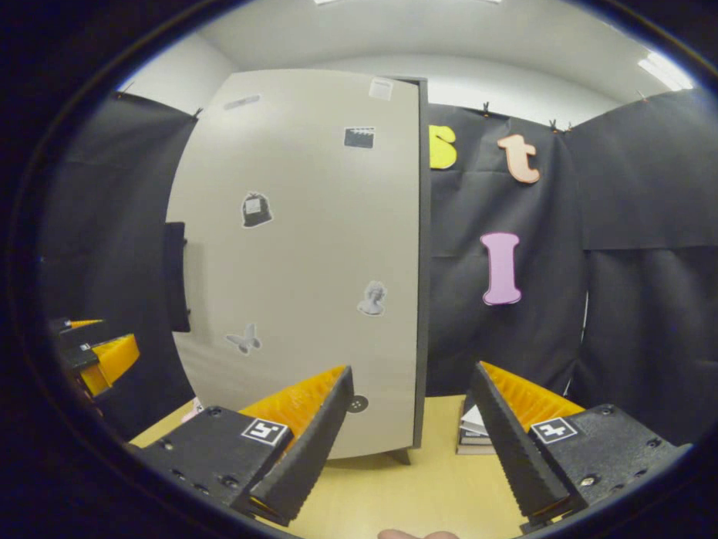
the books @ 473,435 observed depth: 40.8 cm
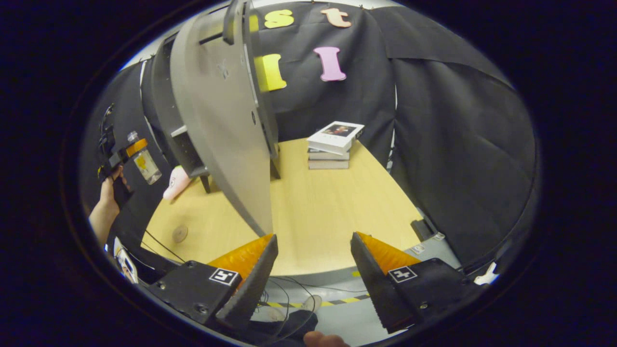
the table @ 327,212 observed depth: 47.1 cm
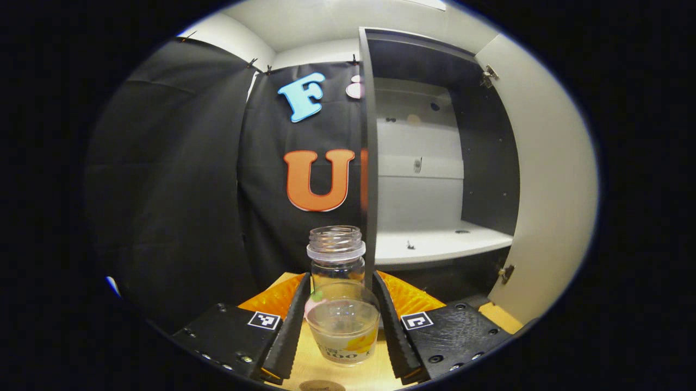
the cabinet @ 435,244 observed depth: 29.3 cm
